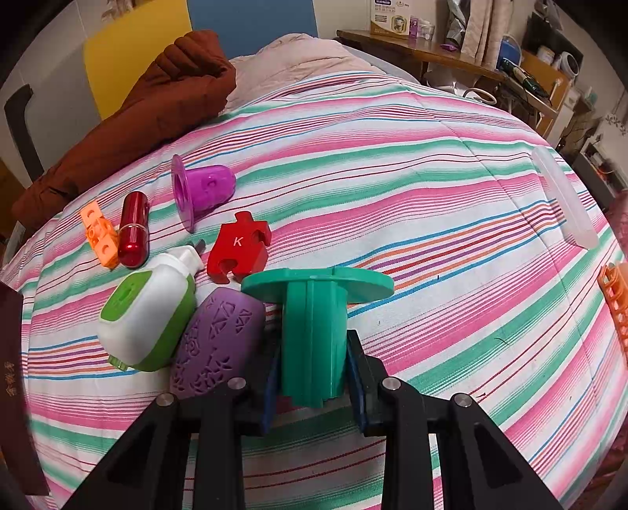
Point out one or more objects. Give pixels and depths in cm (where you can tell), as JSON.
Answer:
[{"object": "orange block", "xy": [100, 233]}, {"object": "orange rack", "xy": [616, 302]}, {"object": "purple cup", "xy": [204, 188], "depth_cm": 14.5}, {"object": "clear lid", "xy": [565, 200]}, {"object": "green flanged spool", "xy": [314, 314], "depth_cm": 9.5}, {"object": "red capsule", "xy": [133, 230], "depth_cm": 14.2}]

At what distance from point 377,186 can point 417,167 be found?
0.05 m

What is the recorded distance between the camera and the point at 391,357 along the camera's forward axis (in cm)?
11.7

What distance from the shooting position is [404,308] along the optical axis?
129 mm

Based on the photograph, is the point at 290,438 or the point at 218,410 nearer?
the point at 218,410

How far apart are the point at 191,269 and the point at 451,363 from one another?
0.16 metres

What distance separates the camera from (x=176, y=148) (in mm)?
214

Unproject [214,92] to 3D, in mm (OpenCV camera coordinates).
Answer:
(-102, -189, 183)

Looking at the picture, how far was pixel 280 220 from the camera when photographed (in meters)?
0.16

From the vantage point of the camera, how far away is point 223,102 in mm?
200

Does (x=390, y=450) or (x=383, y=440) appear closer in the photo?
(x=390, y=450)

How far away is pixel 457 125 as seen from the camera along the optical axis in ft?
0.71

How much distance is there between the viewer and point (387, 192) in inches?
6.59

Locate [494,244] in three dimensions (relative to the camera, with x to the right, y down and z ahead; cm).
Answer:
(13.8, -2.2, 14.4)

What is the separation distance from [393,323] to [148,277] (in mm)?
131

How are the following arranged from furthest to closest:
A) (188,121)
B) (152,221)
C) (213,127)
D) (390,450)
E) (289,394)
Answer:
(213,127) → (188,121) → (152,221) → (289,394) → (390,450)

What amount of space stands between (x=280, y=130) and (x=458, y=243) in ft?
0.63

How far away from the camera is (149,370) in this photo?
9.4 cm
